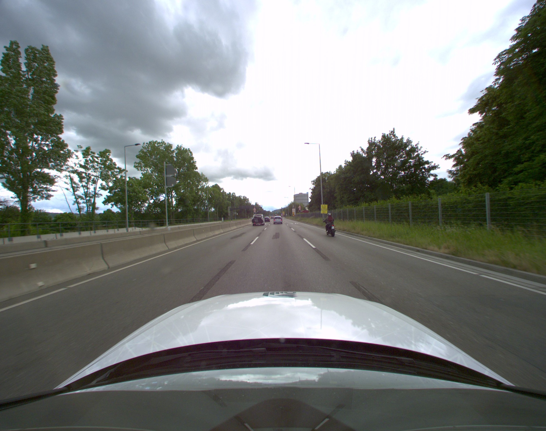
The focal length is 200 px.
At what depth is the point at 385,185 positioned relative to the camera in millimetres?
30774

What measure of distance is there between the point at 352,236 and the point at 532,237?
806 cm

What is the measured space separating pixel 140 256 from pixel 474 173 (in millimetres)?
20781

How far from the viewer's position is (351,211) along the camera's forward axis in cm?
2771

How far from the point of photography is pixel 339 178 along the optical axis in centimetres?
4185

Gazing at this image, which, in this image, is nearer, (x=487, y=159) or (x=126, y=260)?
(x=126, y=260)

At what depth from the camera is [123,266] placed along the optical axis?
21.4 feet

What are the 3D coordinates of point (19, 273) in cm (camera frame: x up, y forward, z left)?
(-121, 423, 534)

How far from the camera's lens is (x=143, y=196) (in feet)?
125

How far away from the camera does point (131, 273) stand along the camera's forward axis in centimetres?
560

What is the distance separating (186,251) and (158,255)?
48.9 inches

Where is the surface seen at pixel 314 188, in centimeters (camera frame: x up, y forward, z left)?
(812, 6541, -1193)

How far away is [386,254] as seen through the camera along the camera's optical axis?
298 inches

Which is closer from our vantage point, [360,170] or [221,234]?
[221,234]

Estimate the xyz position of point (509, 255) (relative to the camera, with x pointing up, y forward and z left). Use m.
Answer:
(-1.03, 5.23, -5.94)

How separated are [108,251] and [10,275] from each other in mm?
2453

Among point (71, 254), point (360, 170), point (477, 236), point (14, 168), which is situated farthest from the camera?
point (360, 170)

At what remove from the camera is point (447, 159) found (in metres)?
15.9

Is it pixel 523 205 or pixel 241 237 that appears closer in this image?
pixel 523 205

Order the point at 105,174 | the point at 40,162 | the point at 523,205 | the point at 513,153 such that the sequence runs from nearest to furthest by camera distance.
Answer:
the point at 523,205
the point at 513,153
the point at 40,162
the point at 105,174

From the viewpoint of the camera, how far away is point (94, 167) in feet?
89.7

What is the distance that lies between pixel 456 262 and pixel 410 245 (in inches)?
103

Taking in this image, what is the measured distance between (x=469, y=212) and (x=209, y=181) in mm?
69001
